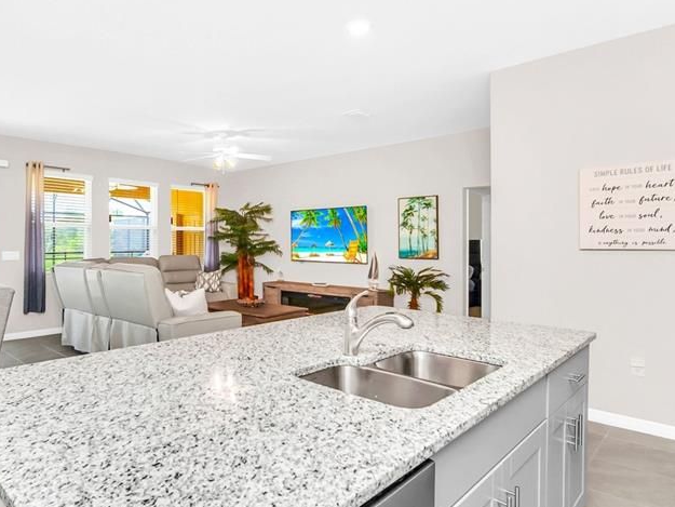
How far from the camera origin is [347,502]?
0.70 metres

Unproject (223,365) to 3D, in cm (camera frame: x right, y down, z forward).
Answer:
(-36, 35, 139)

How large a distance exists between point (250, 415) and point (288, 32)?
2542mm

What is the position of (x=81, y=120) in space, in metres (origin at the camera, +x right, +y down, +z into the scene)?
(-2.72, -1.41, 4.56)

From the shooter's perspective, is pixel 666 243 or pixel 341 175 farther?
pixel 341 175

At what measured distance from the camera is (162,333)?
3680mm

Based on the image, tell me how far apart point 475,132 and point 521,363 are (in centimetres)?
453

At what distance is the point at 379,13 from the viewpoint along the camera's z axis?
2.70 m

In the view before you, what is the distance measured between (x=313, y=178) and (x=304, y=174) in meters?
0.20

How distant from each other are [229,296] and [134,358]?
6534 mm

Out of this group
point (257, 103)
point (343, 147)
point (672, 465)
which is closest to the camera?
point (672, 465)

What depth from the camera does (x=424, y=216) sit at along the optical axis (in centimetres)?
603

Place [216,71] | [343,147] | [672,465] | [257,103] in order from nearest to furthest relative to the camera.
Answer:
[672,465]
[216,71]
[257,103]
[343,147]

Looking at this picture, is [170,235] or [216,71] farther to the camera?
[170,235]

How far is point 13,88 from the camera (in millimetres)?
3477

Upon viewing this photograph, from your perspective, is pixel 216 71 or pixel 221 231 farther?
pixel 221 231

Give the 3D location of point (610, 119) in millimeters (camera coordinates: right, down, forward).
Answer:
(1696, -853, 3273)

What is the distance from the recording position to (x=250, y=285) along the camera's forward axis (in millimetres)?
6670

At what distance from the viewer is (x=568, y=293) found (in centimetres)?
342

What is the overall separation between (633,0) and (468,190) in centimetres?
307

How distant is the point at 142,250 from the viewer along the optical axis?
22.2 ft

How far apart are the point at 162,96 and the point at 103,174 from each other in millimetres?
2789

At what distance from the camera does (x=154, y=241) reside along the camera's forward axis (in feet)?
22.3
